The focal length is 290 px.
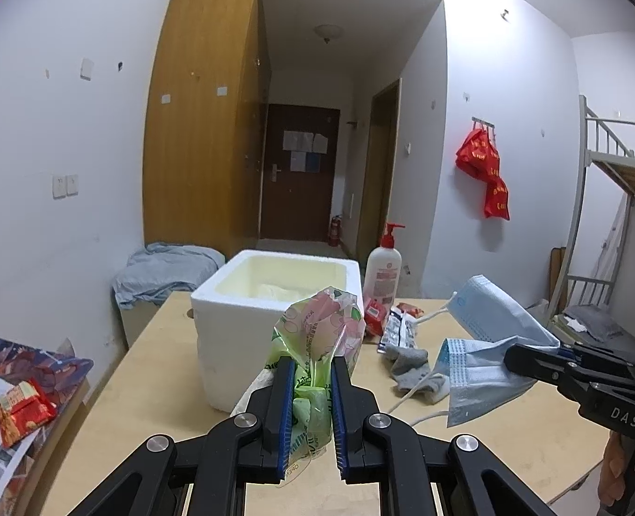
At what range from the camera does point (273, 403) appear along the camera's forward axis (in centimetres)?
8.3

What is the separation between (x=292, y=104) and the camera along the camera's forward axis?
12.364 ft

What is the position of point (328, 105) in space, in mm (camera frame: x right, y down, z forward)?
(171, -2263, 3822)

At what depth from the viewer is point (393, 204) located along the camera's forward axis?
2383mm

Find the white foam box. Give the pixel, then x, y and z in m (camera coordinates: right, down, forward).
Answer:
[234, 339], at (-0.084, 0.081, 0.273)

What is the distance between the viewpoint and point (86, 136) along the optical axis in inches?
34.50

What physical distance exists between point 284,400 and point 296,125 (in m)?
4.280

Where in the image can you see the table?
[168,339]

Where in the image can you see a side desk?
[29, 367]

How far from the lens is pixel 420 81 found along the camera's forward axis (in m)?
1.816

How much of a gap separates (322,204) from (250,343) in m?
4.079

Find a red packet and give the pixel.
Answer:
(24,409)

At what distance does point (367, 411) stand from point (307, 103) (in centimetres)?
437.1

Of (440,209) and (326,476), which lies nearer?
(326,476)

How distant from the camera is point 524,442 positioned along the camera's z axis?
25.9 cm

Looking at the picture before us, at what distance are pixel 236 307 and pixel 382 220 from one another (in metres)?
2.658

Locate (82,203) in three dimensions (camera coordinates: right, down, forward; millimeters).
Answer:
(-1018, -275, 936)

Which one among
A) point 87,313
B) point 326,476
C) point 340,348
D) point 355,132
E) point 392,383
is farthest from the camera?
point 355,132

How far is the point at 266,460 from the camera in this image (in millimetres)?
63

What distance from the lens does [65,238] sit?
0.831 metres

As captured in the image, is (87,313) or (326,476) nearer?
(326,476)
